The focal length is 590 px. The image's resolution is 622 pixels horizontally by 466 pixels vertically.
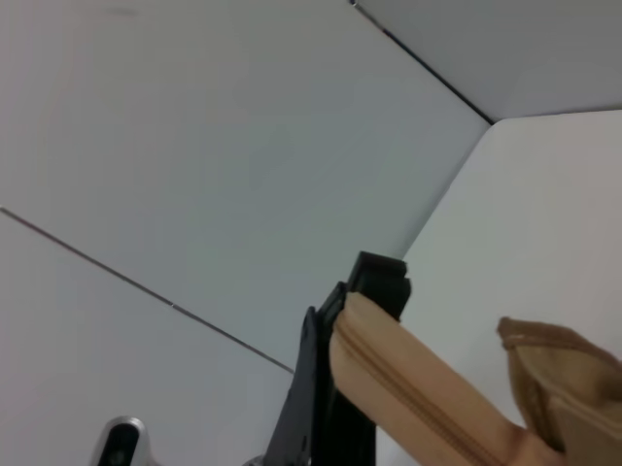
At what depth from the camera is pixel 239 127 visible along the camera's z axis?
0.67 meters

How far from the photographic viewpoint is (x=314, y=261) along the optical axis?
28.83 inches

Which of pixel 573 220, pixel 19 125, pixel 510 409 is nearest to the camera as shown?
pixel 510 409

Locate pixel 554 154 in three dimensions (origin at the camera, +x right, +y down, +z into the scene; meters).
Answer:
(0.237, -0.080, 0.594)

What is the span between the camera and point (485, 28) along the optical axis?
565 mm

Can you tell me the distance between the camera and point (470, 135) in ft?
2.46

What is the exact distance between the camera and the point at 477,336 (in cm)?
54.5

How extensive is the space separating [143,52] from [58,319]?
30.8 centimetres

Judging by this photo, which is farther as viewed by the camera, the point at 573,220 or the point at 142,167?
the point at 142,167

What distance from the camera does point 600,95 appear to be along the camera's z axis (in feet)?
1.81

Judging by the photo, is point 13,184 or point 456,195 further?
point 456,195

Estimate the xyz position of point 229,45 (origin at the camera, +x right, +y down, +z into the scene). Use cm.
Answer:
(-9.7, -21.0, 65.4)

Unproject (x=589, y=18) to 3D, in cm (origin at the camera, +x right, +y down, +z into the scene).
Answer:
(21.3, -16.9, 46.6)

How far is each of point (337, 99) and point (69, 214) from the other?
328 mm

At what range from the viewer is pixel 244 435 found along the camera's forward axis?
74.8cm

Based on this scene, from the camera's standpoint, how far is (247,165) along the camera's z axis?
0.69 m

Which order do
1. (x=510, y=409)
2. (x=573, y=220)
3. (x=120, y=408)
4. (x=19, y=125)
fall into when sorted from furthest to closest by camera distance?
(x=120, y=408)
(x=19, y=125)
(x=573, y=220)
(x=510, y=409)

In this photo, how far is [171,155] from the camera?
660 millimetres

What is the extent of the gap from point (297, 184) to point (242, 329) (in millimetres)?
191

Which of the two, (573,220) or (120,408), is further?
(120,408)

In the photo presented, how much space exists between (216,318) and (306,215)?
0.547ft

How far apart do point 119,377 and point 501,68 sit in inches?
21.47

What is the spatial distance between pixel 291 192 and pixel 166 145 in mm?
153
